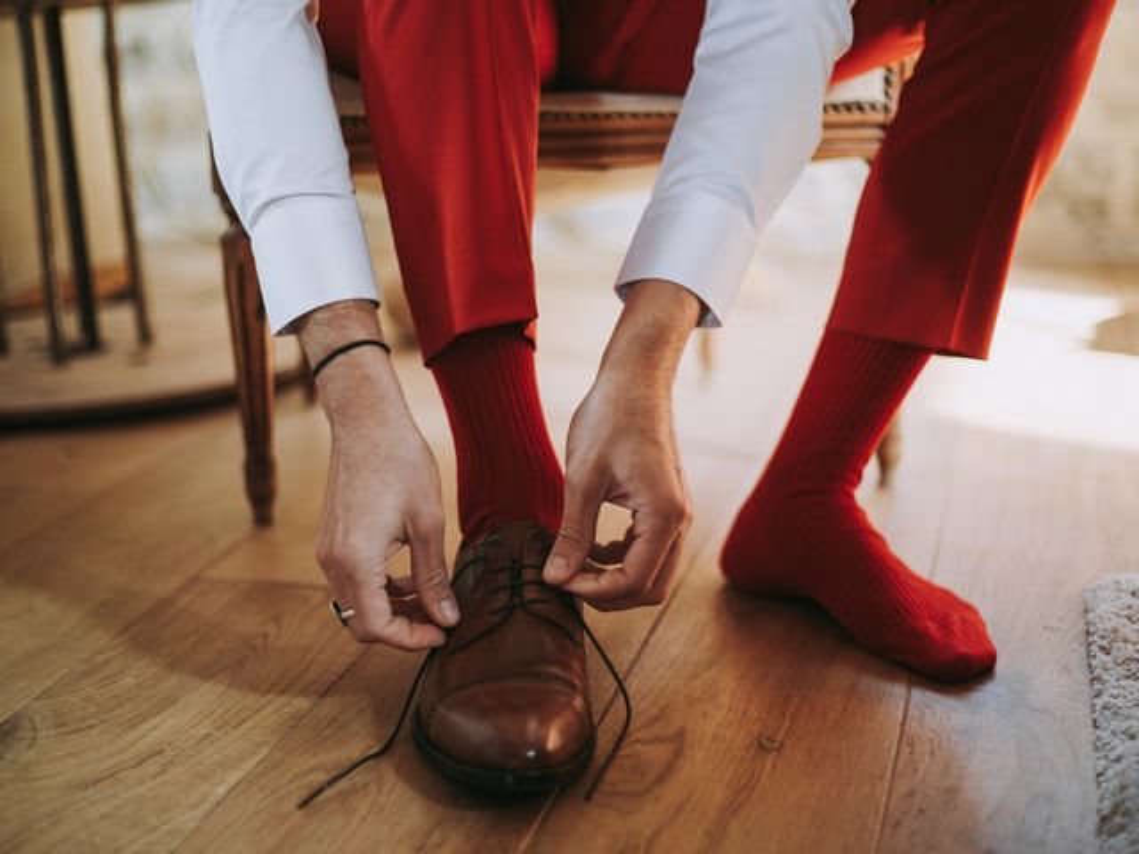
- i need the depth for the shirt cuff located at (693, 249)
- Approx. 104.9cm.
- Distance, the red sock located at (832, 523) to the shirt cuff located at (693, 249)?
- Approx. 28.2cm.
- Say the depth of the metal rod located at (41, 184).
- Approx. 177.6cm.
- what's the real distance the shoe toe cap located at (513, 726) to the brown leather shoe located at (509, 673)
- Approx. 4.5cm.
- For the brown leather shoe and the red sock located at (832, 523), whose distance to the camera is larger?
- The red sock.
